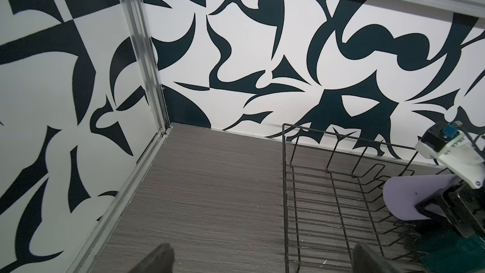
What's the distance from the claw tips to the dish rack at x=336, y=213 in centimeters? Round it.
43 cm

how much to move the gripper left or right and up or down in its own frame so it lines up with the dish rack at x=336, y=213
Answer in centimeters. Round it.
19 cm to the right / 26 cm down

